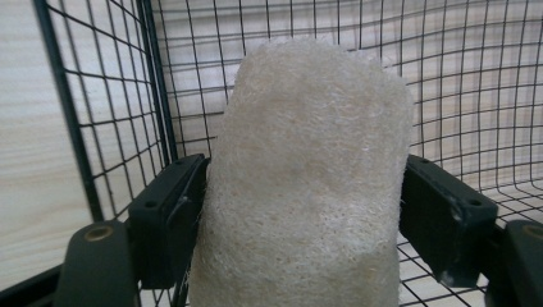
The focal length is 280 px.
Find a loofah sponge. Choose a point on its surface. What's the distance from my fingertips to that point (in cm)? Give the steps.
Where the fingertips would meet: pixel (295, 172), depth ≈ 11.4 cm
Loofah sponge: pixel (296, 243), depth ≈ 7.2 cm
Forward = object depth - fingertip depth = 7.2 - 11.4 = -4.2 cm
Right of the fingertips ≈ -0.3 cm
Down from the fingertips ≈ 1.6 cm
Total distance = sqrt(forward^2 + right^2 + down^2) = sqrt((-4.2)^2 + (-0.3)^2 + 1.6^2) = 4.5 cm
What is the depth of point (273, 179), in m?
0.075
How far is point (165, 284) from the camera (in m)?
0.069
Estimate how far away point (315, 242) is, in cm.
7.2
